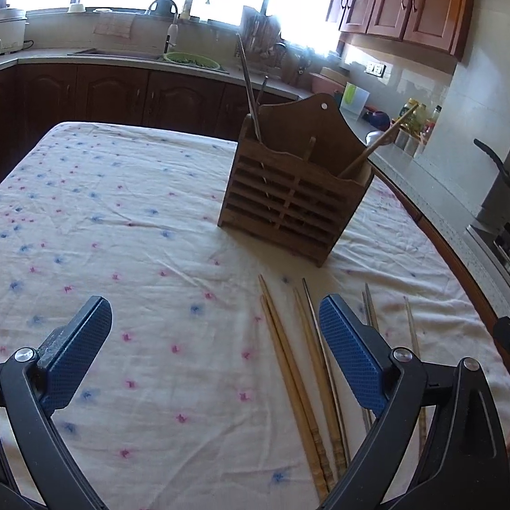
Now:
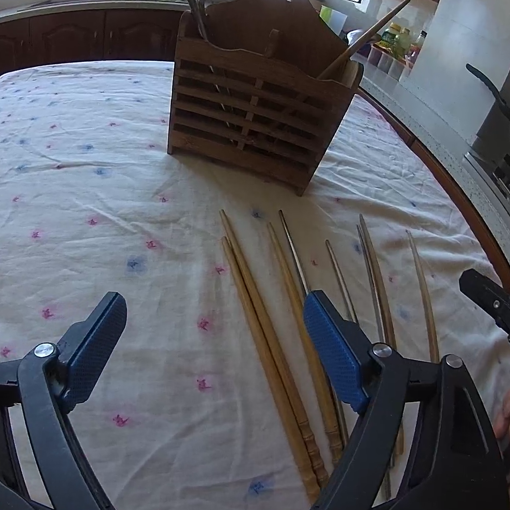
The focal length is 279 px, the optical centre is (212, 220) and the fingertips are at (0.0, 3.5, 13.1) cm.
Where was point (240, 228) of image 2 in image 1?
[273, 289]
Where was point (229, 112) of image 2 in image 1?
[271, 199]
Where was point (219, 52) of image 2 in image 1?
[269, 153]
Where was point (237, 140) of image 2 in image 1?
[275, 221]
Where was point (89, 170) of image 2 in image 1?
[156, 231]
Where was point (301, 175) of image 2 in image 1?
[321, 251]
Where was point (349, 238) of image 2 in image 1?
[355, 301]
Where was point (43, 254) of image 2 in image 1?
[123, 293]
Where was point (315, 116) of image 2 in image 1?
[335, 207]
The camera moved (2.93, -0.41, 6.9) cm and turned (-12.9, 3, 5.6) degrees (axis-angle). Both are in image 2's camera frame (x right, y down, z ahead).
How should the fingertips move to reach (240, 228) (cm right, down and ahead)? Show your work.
Match in image 1: (273, 289)
Lens distortion: too large to triangulate
Estimated depth ≈ 21.7 cm
Right of the camera = (x - centre x) × depth / focal length = (240 - 212) × 21.7 / 279 = 2.2 cm
Down from the camera = (y - centre y) × depth / focal length = (228 - 220) × 21.7 / 279 = 0.6 cm
From the fingertips = (right, down, depth) - fingertips = (2.2, 0.6, 21.7) - (0.0, 3.5, 13.1) = (2.2, -2.9, 8.6) cm
Between the fingers? no
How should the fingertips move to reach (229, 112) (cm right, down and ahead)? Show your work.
Match in image 1: (271, 199)
Lens distortion: small
Without the rotation = (271, 199) rotated by (12.9, -3, -5.6) degrees = (253, 129)
Disparity in x = 253 - 229 = 24 px
Pixels from centre = 253 - 212 = 41 px
Depth = (focal length × move right - pixels from centre × move ahead) / disparity = (279 × 2.93 - 41 × 6.9) / 24 = (817.47 - 282.9) / 24 = 534.57 / 24 = 22.3 cm
Right of the camera ≈ 1.5 cm
Down from the camera ≈ -9.1 cm
From the fingertips = (right, down, depth) - fingertips = (1.5, -9.1, 22.3) - (0.0, 3.5, 13.1) = (1.5, -12.6, 9.2) cm
Between the fingers? no
